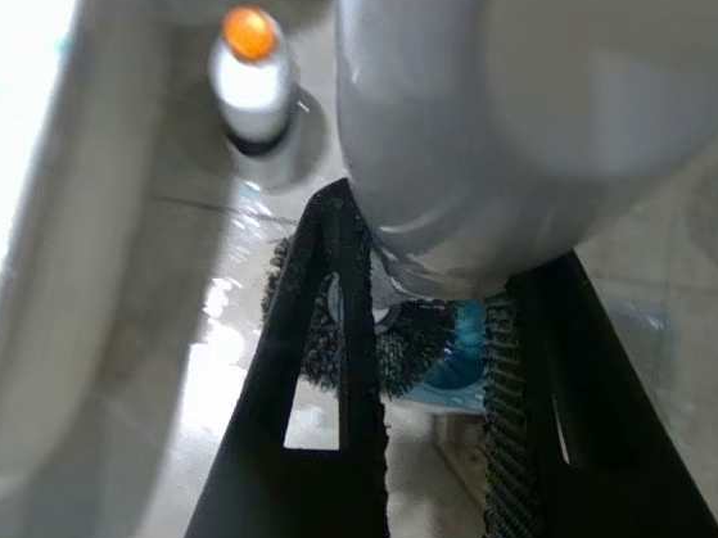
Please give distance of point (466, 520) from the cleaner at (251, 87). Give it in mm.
459 mm

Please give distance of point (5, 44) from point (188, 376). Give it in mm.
462 mm

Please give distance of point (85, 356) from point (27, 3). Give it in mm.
443 mm

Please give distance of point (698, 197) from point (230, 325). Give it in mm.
474 mm

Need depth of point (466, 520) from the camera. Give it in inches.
31.2 in

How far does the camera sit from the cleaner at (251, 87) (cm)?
58.3 cm

